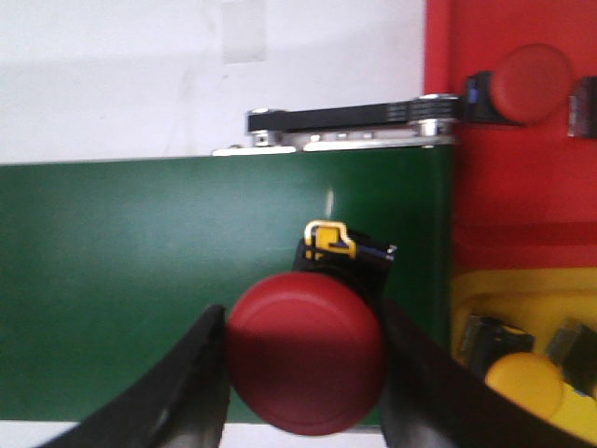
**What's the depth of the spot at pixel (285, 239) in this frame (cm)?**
Approximately 24.7cm.

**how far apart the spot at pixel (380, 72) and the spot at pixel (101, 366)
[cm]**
Roughly 24.8cm in a straight line.

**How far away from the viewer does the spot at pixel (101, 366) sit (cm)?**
Approximately 26.4cm.

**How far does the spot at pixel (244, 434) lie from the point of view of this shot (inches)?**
It's roughly 13.1in from the lens.

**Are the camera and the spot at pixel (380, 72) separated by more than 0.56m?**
nope

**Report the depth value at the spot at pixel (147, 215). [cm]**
25.5cm from the camera.

